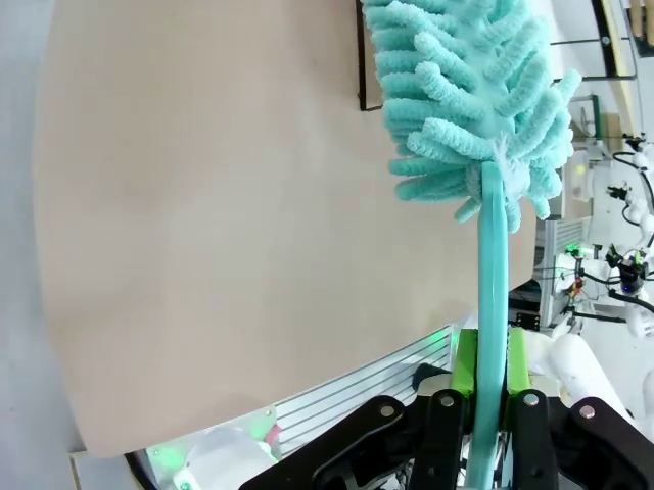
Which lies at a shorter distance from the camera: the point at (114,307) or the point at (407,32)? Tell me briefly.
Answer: The point at (407,32), by the look of it.
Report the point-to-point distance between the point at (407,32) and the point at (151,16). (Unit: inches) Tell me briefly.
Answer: ~12.2 inches
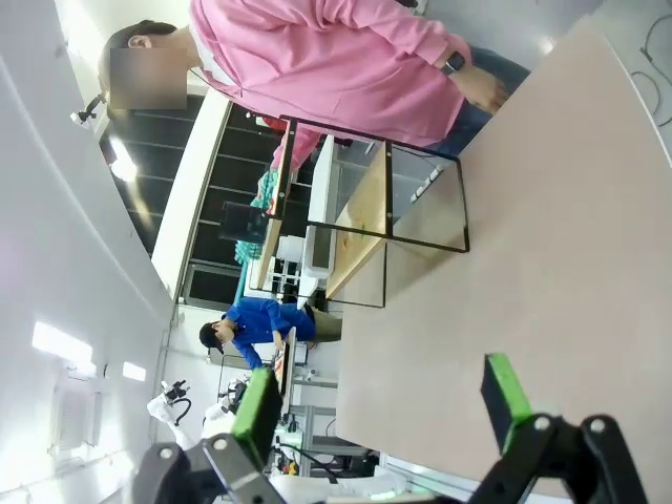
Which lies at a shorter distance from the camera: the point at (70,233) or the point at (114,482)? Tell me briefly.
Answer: The point at (70,233), by the look of it.
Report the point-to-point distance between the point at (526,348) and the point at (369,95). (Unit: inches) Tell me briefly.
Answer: ~22.0 inches
